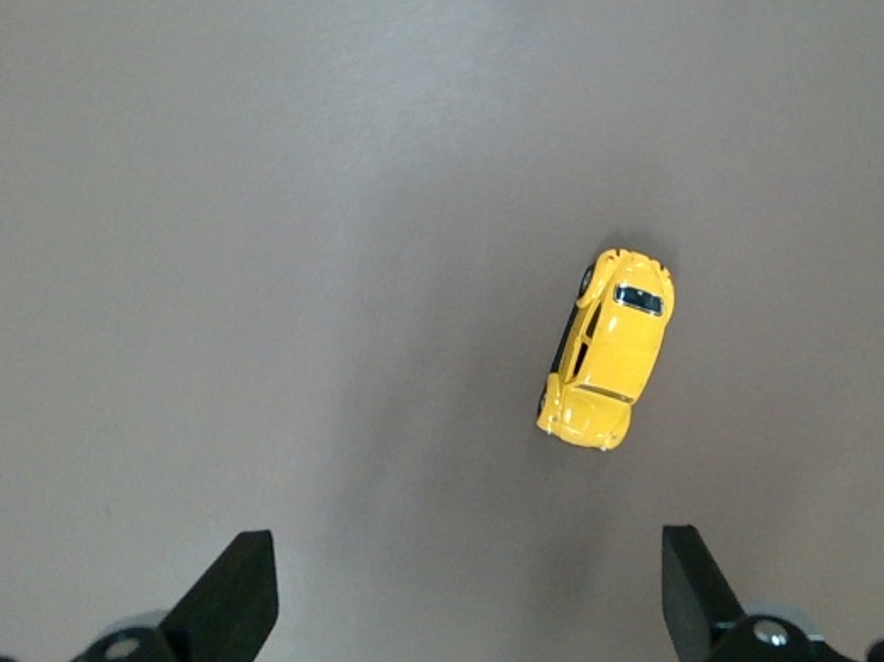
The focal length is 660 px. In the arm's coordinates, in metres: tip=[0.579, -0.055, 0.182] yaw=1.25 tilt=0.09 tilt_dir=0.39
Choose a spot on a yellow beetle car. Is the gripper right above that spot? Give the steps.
Yellow beetle car: at (607, 354)
Spot straight below the gripper: (470, 346)
Gap right in the image ≈ 0.068 m
Gap up in the image ≈ 0.002 m
Image right, in the arm's axes = (cos(yaw), sin(yaw)) = (cos(1.25), sin(1.25)) = (0.315, 0.949)
Image up, in the arm's axes = (-sin(yaw), cos(yaw)) = (-0.949, 0.315)
Move = gap right × image right + gap up × image up = 0.068 × (0.315, 0.949) + 0.002 × (-0.949, 0.315) = (0.020, 0.065) m
Goal = tip + move = (0.579, -0.055) + (0.020, 0.065) = (0.599, 0.010) m
Distance to move = √(0.020² + 0.065²) = 0.068 m
Lined up (within 0.02 m)? 0.068 ≥ 0.02, so no
